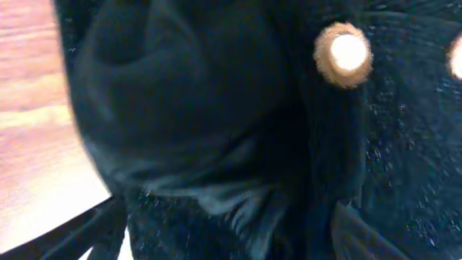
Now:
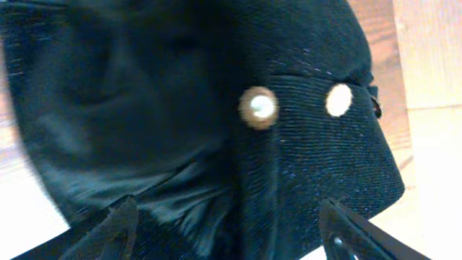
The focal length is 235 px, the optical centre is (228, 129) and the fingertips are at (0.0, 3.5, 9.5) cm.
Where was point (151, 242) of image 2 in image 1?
[198, 236]
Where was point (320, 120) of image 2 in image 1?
[437, 84]
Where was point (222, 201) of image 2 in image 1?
[281, 197]
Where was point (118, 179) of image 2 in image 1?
[159, 157]
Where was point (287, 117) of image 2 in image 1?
[384, 74]
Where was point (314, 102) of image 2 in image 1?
[429, 56]
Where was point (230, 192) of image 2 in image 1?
[291, 186]
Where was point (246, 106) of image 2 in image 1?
[325, 53]
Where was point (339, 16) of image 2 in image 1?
out of view
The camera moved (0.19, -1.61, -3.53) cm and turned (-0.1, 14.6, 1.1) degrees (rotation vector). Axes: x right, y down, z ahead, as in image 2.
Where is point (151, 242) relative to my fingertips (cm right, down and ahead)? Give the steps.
Same point in image 1: (198, 236)
Lens distortion: small
Without the rotation = (198, 236) rotated by (0.1, -14.6, -1.1) degrees = (136, 244)
Disparity in x = 136 - 151 = -15 px
Pixels from centre = 136 - 228 = -92 px
Depth = (focal length · move right - pixels from centre · move ahead) / disparity = (235 · 0.19 - (-92) · (-3.53)) / (-15) = (44.65 - 324.76) / (-15) = -280.11 / (-15) = 18.7 cm
Right of the camera = (x - centre x) · depth / focal length = (151 - 228) · 18.7 / 235 = -6.1 cm
Down from the camera = (y - centre y) · depth / focal length = (242 - 129) · 18.7 / 235 = 9.0 cm
From the fingertips = (right, down, depth) - fingertips = (-6.1, 9.0, 18.7) - (0.0, 3.5, 9.5) = (-6.1, 5.5, 9.2) cm
Would the fingertips close on that exact spot? no
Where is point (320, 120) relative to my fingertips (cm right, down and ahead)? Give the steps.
Same point in image 1: (437, 84)
Lens distortion: small
Without the rotation = (437, 84) rotated by (0.1, -14.6, -1.1) degrees = (347, 88)
Disparity in y = 88 - 120 = -32 px
Pixels from centre = 88 - 129 = -41 px
Depth = (focal length · move down - pixels from centre · move ahead) / disparity = (235 · (-1.61) - (-41) · (-3.53)) / (-32) = (-378.35 - 144.73) / (-32) = -523.08 / (-32) = 16.3 cm
Right of the camera = (x - centre x) · depth / focal length = (320 - 228) · 16.3 / 235 = 6.4 cm
Down from the camera = (y - centre y) · depth / focal length = (120 - 129) · 16.3 / 235 = -0.6 cm
From the fingertips = (right, down, depth) - fingertips = (6.4, -0.6, 16.3) - (0.0, 3.5, 9.5) = (6.4, -4.1, 6.8) cm
Would the fingertips close on that exact spot? no
